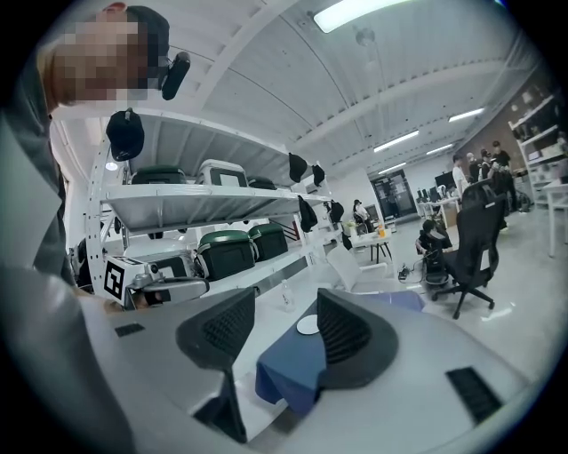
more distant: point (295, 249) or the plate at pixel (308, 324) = point (295, 249)
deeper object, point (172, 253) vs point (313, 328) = point (313, 328)
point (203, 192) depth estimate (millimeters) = 498
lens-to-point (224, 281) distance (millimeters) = 547
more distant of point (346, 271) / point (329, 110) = point (329, 110)
